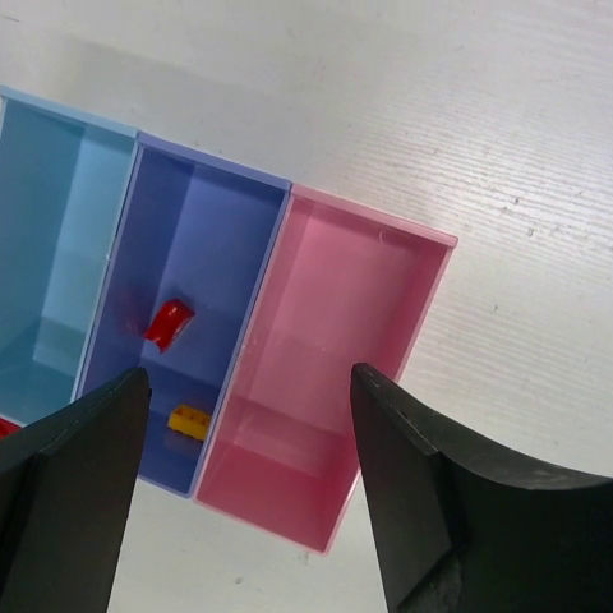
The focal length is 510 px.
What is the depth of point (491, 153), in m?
0.27
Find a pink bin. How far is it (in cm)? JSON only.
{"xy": [354, 271], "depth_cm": 28.9}
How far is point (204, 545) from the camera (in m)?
0.34
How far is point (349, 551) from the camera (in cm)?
32.4
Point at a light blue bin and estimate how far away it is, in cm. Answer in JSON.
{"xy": [64, 160], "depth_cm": 29.7}
